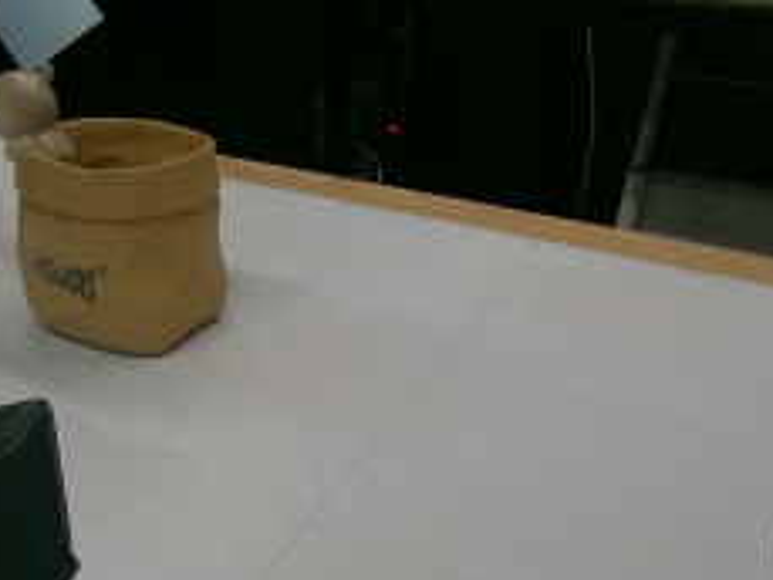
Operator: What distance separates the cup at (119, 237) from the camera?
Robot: ~0.268 metres
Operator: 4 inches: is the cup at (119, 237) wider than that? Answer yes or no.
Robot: No
